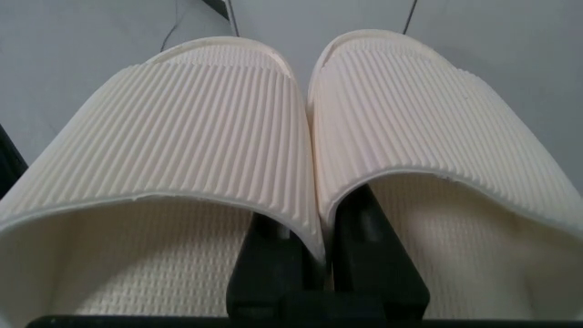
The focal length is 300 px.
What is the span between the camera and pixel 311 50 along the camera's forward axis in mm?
390

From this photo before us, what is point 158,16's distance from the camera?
116.4cm

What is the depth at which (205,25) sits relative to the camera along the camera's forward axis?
43.91 inches

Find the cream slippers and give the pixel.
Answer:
(310,156)

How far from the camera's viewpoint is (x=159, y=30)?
113.9 cm

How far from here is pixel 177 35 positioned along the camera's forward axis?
1117mm

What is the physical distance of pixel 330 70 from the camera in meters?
0.15

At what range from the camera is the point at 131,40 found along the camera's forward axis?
1.14m

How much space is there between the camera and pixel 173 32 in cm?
112.5
